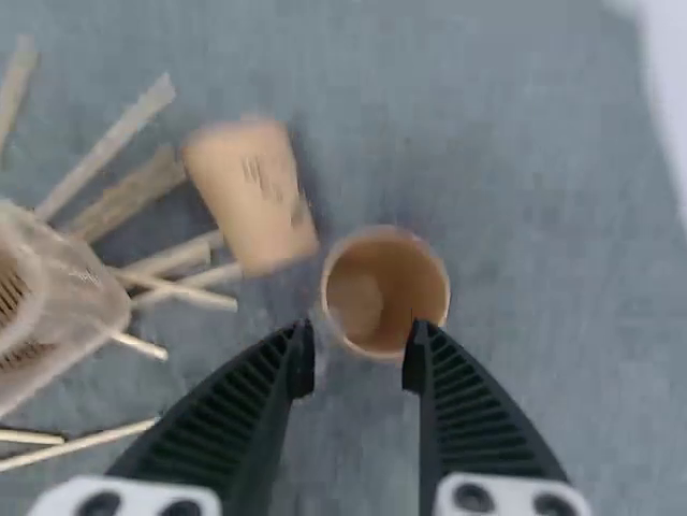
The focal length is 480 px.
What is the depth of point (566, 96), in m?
0.457
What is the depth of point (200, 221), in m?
0.334
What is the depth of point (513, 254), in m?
0.396
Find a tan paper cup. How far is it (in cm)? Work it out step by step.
Location: (239, 161)
Edges: (209, 208), (297, 182)
Apparent span = sqrt((297 - 209)^2 + (208 - 182)^2) = 92 px
True span ≈ 5.7 cm
Depth = focal length * true span / apparent span = 480 * 5.7 / 92 = 29.7 cm
